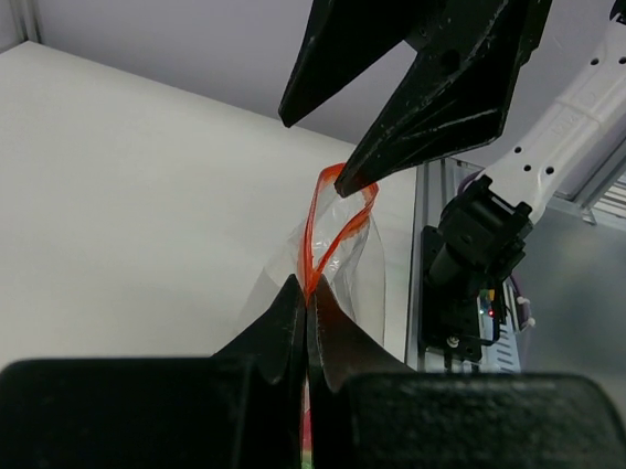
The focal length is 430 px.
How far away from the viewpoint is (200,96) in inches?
28.58

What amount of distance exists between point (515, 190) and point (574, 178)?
411mm

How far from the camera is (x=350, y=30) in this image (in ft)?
0.678

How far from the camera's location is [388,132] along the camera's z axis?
0.595 ft

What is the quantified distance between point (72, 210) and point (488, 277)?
1.555 feet

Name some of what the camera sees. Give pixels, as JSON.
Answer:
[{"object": "zip strip", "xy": [311, 213]}]

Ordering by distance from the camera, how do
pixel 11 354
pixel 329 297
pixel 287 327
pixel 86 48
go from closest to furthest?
pixel 287 327 < pixel 329 297 < pixel 11 354 < pixel 86 48

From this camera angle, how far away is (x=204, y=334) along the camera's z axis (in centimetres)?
42.0

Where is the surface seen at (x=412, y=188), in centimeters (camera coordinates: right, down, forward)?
(15.6, -7.3, 68.2)

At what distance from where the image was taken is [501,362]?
47.8cm

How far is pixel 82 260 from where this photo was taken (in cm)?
44.4

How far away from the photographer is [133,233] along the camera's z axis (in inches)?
19.10

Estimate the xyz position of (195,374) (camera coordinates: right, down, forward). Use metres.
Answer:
(-0.009, 0.011, 0.034)

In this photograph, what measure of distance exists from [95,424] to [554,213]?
2.668ft

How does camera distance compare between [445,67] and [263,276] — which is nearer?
[445,67]

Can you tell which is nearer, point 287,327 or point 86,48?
point 287,327

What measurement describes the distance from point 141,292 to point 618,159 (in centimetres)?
73.5

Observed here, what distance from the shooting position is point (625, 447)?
31 millimetres
